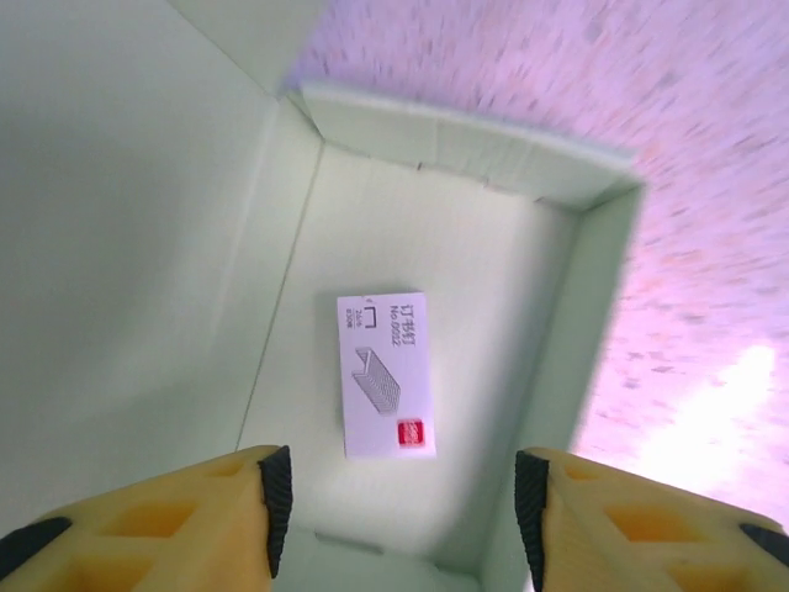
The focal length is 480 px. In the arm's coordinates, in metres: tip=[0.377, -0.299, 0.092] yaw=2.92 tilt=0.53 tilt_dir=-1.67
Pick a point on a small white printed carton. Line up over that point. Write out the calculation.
Small white printed carton: at (385, 391)
Going straight down, the gripper lands at: (416, 410)
Gap right in the image ≈ -0.011 m
Gap up in the image ≈ 0.006 m
Image right, in the arm's axes = (cos(yaw), sin(yaw)) = (cos(2.92), sin(2.92)) = (-0.976, 0.220)
Image up, in the arm's axes = (-sin(yaw), cos(yaw)) = (-0.220, -0.976)
Move = gap right * image right + gap up * image up = -0.011 * (-0.976, 0.220) + 0.006 * (-0.220, -0.976) = (0.009, -0.008) m
New position = tip + move = (0.377, -0.299) + (0.009, -0.008) = (0.386, -0.307) m
Length of the move = sqrt(0.009^2 + (-0.008)^2) = 0.012 m
Already lined up (within 0.02 m)? 0.012 < 0.02, so yes
